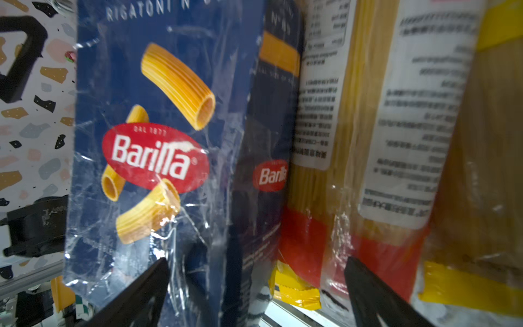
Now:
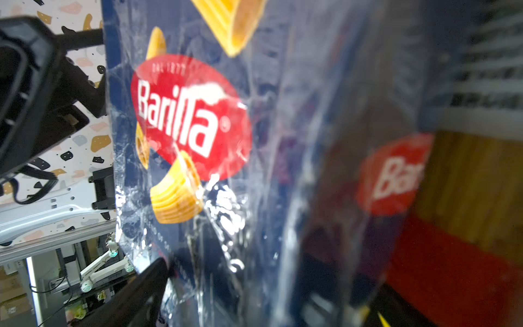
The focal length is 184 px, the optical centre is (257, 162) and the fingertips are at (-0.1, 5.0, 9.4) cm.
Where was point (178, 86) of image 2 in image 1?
[160, 141]
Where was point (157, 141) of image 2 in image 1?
[138, 175]
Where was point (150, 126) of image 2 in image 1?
[130, 166]
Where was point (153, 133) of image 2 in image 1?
[133, 170]
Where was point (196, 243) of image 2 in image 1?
[169, 241]
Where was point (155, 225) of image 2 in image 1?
[117, 249]
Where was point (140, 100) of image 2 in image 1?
[116, 149]
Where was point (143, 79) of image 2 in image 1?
[123, 134]
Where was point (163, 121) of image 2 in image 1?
[146, 162]
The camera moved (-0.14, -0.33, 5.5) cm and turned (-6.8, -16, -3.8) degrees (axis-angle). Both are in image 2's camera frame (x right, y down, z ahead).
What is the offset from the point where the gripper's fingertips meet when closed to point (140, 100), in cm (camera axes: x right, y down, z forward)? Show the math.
Match in image 1: (116, 149)
Lens distortion: small
Without the rotation = (116, 149) rotated by (6.8, 16, 3.8) degrees = (185, 124)
Disparity in x = 185 − 140 = 45 px
Pixels from centre = 185 − 257 = -72 px
Depth = (focal length × move right − pixels from centre × move ahead) / disparity = (184 × (-0.14) − (-72) × 5.5) / 45 = (-25.76 − (-396)) / 45 = 370.24 / 45 = 8.2 cm
Right of the camera ≈ -5.2 cm
Down from the camera ≈ -2.6 cm
Offset = (right, down, depth) − fingertips = (-5.2, -2.6, 8.2) − (-0.1, 5.0, 9.4) = (-5.1, -7.6, -1.2) cm
Between the fingers? no
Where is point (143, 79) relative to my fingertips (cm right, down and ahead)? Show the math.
Match in image 1: (123, 134)
Lens distortion: small
Without the rotation = (123, 134) rotated by (6.8, 16, 3.8) degrees = (190, 110)
Disparity in x = 190 − 143 = 47 px
Pixels from centre = 190 − 257 = -67 px
Depth = (focal length × move right − pixels from centre × move ahead) / disparity = (184 × (-0.14) − (-67) × 5.5) / 47 = (-25.76 − (-368.5)) / 47 = 342.74 / 47 = 7.3 cm
Right of the camera ≈ -4.5 cm
Down from the camera ≈ -3.1 cm
Offset = (right, down, depth) − fingertips = (-4.5, -3.1, 7.3) − (-0.1, 5.0, 9.4) = (-4.4, -8.1, -2.1) cm
Between the fingers? no
